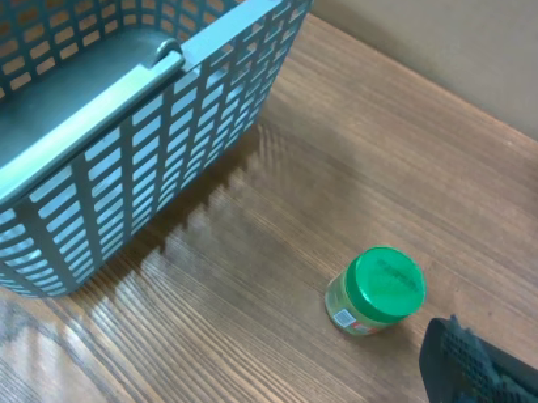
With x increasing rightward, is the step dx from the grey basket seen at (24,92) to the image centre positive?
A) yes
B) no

A

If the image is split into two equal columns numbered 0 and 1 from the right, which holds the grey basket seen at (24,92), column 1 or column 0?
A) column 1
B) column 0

A

